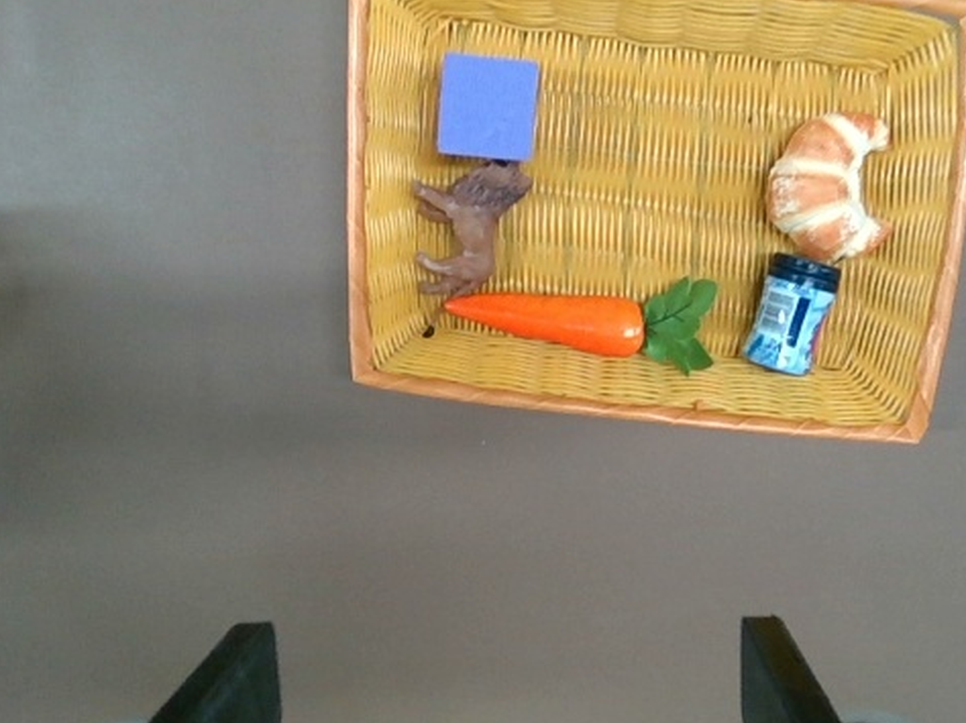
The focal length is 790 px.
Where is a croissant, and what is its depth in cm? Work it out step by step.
Pixel: (816, 206)
Edge pixels: (826, 115), (829, 261)
Size in the image = sqrt((829 - 826)**2 + (261 - 115)**2) = 146 px
True size ~ 9.7 cm
Distance = focal length * true size / size in the image = 790 * 9.7 / 146 = 52.5 cm
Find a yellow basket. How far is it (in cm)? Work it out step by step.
Pixel: (685, 74)
Edge pixels: (350, 164), (965, 221)
Size in the image = sqrt((965 - 350)**2 + (221 - 164)**2) = 618 px
True size ~ 39.4 cm
Distance = focal length * true size / size in the image = 790 * 39.4 / 618 = 50.4 cm
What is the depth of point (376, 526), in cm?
62.0
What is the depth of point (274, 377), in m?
0.600
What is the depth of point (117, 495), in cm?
62.2
